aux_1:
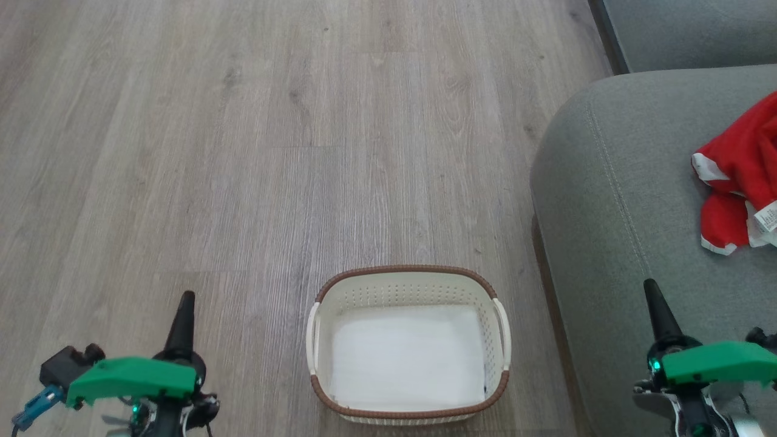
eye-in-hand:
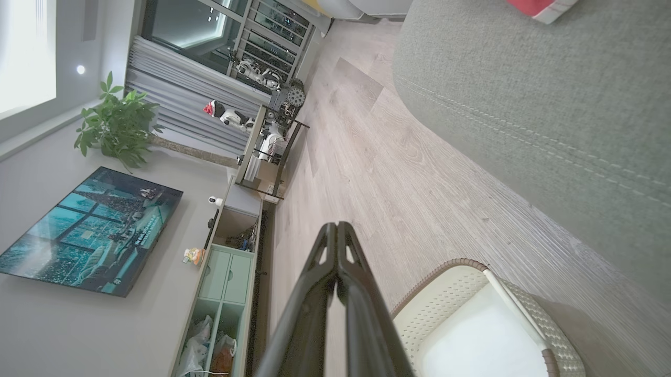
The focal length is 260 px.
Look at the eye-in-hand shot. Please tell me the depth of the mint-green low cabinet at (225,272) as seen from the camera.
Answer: around 1.78 meters
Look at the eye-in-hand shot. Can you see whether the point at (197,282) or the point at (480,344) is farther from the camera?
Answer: the point at (197,282)
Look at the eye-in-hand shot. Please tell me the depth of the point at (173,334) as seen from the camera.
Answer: around 1.63 meters
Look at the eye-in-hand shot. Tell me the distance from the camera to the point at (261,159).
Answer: around 2.50 meters
